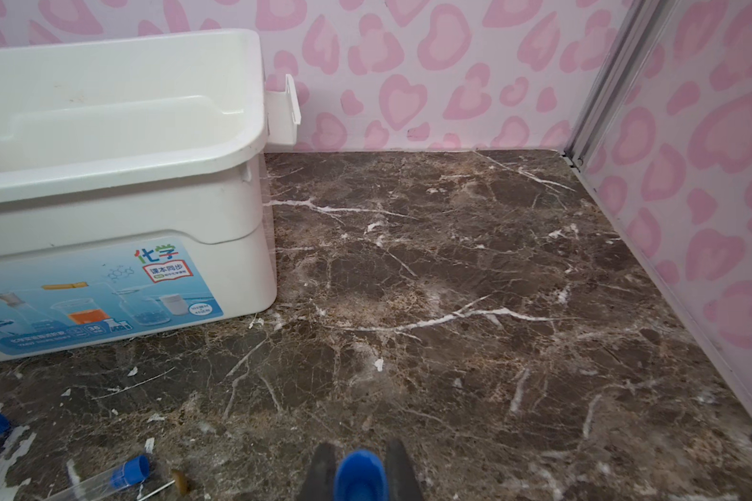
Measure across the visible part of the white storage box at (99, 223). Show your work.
True size ~ 26.0 cm
Edges: (84, 43), (109, 340)
Size in the image = sqrt((109 - 84)**2 + (340 - 43)**2) = 298 px
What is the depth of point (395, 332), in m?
0.305
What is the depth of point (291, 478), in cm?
23.2
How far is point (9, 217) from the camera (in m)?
0.180
